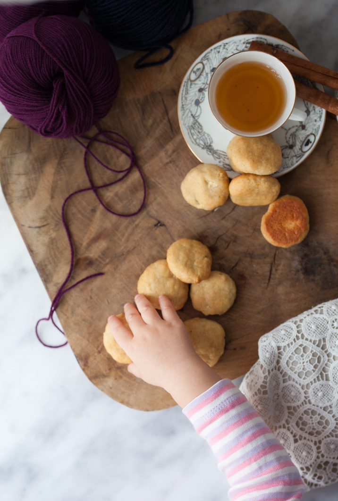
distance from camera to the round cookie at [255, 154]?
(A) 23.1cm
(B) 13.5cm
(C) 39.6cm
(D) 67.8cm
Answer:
(C) 39.6cm
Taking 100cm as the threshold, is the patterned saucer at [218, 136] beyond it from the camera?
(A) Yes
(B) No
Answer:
(B) No
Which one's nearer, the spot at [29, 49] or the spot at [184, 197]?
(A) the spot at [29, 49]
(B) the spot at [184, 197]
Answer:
(A) the spot at [29, 49]
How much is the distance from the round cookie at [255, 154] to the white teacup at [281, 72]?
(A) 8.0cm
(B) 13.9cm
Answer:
(A) 8.0cm
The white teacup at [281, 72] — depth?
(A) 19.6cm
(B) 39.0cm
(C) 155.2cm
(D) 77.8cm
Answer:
(B) 39.0cm
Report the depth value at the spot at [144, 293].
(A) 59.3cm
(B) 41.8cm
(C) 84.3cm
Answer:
(B) 41.8cm
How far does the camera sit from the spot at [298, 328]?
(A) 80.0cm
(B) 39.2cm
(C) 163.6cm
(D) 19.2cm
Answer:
(B) 39.2cm
